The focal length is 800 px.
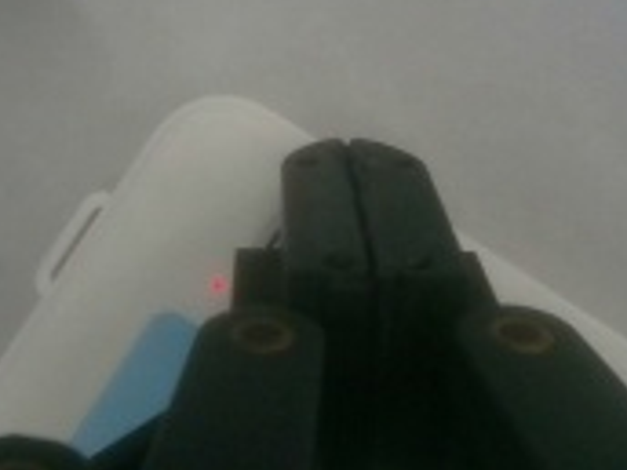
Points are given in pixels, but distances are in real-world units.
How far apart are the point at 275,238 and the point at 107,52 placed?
0.057 m

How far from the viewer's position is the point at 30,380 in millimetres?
112

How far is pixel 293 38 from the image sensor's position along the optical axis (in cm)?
14.2

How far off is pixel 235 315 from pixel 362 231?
0.017 meters

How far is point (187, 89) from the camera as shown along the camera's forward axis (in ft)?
0.464

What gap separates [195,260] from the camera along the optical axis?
0.368 ft

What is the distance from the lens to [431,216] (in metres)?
0.084

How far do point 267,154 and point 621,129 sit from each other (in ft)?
0.225

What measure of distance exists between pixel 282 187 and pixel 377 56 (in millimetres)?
51

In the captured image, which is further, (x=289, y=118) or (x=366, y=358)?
(x=289, y=118)

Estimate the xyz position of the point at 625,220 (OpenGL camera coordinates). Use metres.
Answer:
(0.055, 0.003, -0.143)

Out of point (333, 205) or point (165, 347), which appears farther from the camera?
point (165, 347)

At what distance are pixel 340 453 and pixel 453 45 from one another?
0.281 feet

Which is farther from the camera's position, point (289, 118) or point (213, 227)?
point (289, 118)

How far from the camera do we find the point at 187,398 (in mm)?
63

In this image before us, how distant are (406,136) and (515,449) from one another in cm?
8.8

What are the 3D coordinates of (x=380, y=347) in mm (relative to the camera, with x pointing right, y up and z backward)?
(6, -11, -77)

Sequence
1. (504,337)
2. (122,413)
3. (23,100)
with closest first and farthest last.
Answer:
1. (504,337)
2. (122,413)
3. (23,100)

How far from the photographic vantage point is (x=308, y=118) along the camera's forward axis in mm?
142

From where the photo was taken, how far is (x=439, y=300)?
77 mm

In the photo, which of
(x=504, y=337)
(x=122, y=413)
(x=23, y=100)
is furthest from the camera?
(x=23, y=100)

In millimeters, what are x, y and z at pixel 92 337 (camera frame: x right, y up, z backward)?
(-31, -14, -112)

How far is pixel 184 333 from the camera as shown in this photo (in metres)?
0.112
